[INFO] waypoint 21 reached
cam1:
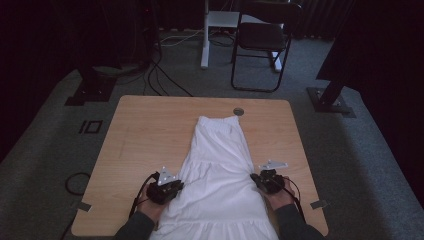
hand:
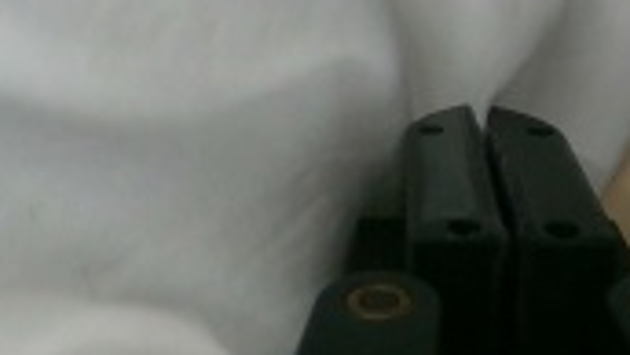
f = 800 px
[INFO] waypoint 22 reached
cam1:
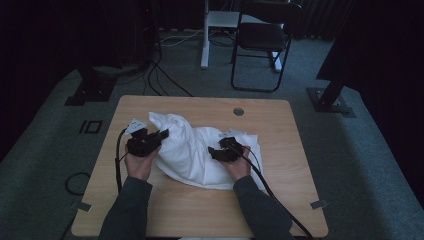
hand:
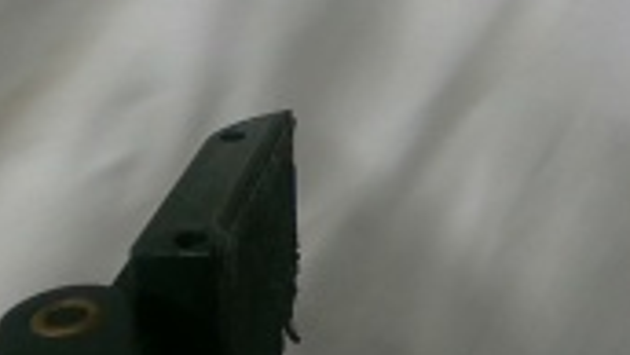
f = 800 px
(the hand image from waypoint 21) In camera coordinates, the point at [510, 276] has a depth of 8.1 centimeters.
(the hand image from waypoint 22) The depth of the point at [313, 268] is 16.9 centimeters.
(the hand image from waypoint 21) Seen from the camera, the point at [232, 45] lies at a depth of 11.6 centimeters.
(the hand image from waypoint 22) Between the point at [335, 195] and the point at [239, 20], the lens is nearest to the point at [335, 195].
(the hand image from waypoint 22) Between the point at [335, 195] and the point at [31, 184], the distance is 7.4 centimeters.
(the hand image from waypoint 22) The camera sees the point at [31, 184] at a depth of 19.6 centimeters.
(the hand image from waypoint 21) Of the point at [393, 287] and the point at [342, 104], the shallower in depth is the point at [393, 287].
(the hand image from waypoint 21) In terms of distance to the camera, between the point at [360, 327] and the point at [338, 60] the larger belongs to the point at [338, 60].
